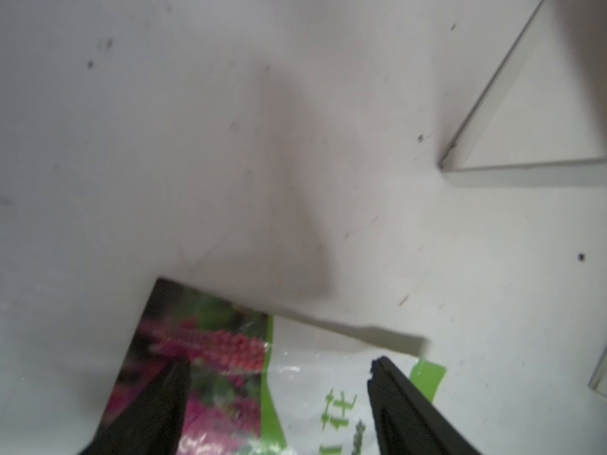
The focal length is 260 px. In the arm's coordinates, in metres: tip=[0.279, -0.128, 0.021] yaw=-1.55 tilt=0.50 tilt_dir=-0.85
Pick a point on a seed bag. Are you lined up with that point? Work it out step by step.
Seed bag: pixel (235, 355)
Going straight down, the gripper lands at: (271, 352)
Error right in the image ≈ -0.015 m
Error up in the image ≈ 0.003 m
Image right, in the arm's axes = (cos(yaw), sin(yaw)) = (cos(-1.55), sin(-1.55)) = (0.021, -1.000)
Image up, in the arm's axes = (-sin(yaw), cos(yaw)) = (1.000, 0.021)
Move = error right × image right + error up × image up = -0.015 × (0.021, -1.000) + 0.003 × (1.000, 0.021) = (0.003, 0.015) m
Goal = tip + move = (0.279, -0.128) + (0.003, 0.015) = (0.282, -0.113) m
Length of the move = √(0.003² + 0.015²) = 0.015 m
Lined up (within 0.02 m)? 0.015 < 0.02, so yes
